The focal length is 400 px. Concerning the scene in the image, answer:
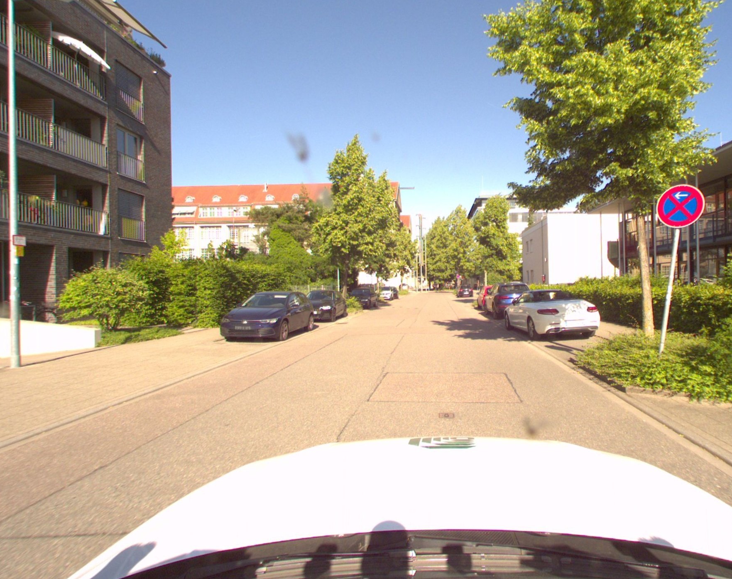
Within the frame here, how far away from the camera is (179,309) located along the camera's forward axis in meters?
16.9

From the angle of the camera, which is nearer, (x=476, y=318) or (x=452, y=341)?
(x=452, y=341)

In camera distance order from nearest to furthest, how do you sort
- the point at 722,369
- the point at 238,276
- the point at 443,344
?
the point at 722,369, the point at 443,344, the point at 238,276

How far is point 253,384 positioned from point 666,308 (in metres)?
10.5

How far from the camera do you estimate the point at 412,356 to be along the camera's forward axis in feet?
29.1

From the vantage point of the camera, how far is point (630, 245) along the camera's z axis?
81.3 feet

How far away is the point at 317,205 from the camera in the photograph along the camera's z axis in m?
41.5

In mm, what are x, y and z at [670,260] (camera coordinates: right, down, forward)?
(20414, -1880, 23826)

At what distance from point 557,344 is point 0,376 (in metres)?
11.3

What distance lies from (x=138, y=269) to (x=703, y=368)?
17.9 metres

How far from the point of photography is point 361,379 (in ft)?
22.6

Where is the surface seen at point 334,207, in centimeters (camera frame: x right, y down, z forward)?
(-155, -462, 2364)

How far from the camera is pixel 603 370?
19.0 feet

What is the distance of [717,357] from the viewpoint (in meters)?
4.44

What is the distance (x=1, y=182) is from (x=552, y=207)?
20221 millimetres

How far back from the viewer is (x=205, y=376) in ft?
26.8

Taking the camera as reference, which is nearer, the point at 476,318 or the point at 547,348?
the point at 547,348

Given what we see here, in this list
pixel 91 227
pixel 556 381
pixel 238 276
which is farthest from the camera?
pixel 91 227

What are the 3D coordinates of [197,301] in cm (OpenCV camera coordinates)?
(-622, 45, 1684)

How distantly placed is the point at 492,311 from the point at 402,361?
37.1 ft

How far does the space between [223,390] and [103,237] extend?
1610 cm

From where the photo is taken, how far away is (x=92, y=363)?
9.62 meters

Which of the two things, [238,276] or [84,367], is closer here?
[84,367]
